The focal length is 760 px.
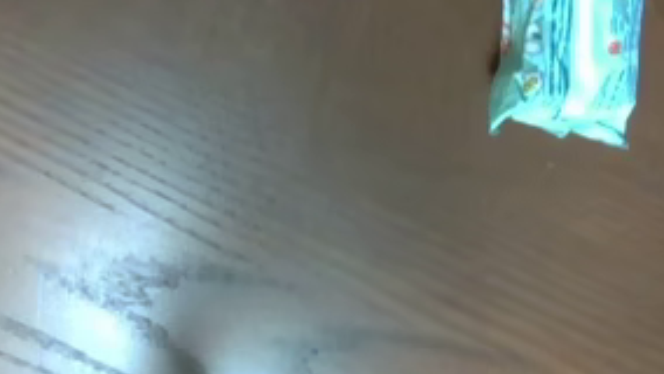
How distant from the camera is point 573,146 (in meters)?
0.36

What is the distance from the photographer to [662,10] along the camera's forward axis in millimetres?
343

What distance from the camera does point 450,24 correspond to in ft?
1.11

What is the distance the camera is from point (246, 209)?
354mm

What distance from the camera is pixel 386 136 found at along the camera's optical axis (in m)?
0.35

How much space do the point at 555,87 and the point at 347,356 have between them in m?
0.16

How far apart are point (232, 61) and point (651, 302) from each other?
0.24 m

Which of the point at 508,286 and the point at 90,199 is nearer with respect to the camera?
the point at 90,199

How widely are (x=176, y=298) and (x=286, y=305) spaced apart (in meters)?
0.05

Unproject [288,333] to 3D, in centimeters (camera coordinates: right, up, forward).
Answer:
(-2.1, -7.1, 37.0)

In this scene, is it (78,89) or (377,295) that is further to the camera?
(377,295)

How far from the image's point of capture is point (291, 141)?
347 millimetres

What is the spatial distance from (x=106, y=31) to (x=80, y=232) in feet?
0.30

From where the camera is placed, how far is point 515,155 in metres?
0.35

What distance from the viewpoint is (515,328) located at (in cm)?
37.7

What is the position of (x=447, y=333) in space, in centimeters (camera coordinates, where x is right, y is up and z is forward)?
(5.7, -7.2, 37.5)

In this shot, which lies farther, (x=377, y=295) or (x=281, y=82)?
(x=377, y=295)

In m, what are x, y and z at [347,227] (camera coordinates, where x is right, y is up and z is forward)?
(0.007, -0.019, 0.359)

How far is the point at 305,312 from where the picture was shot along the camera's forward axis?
1.207 feet

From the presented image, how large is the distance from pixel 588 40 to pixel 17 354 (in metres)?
0.30
